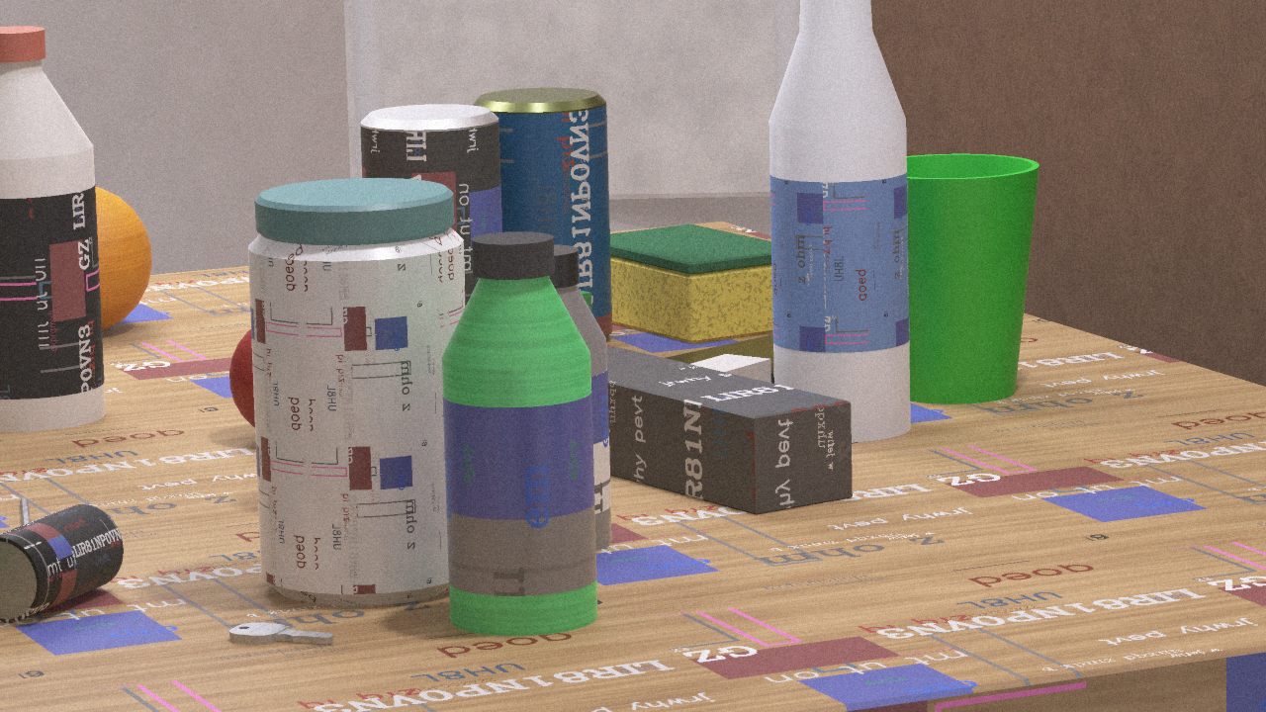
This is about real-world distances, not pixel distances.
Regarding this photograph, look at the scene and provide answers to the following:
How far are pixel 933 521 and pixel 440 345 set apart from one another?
0.794 ft

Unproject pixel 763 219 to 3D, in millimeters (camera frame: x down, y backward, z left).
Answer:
(-128, -4372, -121)

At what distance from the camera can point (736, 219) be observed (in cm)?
436.1

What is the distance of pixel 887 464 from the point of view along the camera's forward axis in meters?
2.00

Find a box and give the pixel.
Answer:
[725,435]

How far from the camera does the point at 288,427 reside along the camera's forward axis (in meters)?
1.76

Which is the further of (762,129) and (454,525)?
(762,129)

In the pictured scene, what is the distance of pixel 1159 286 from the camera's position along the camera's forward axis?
7.911 ft

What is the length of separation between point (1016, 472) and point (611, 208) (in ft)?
7.67

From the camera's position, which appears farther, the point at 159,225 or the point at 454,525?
the point at 159,225

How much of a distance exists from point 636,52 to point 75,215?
2.13 metres

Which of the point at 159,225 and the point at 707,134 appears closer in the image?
the point at 707,134

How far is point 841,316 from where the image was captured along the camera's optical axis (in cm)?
204.2

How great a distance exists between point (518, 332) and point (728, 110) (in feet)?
8.33

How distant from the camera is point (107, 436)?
210.6 centimetres

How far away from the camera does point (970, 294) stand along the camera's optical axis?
6.943 ft

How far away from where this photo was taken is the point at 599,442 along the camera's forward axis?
185.0 centimetres

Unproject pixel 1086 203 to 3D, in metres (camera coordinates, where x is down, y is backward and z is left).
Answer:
(-0.080, -2.473, -0.239)

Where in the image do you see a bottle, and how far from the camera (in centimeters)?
[518, 449], 170.7 centimeters
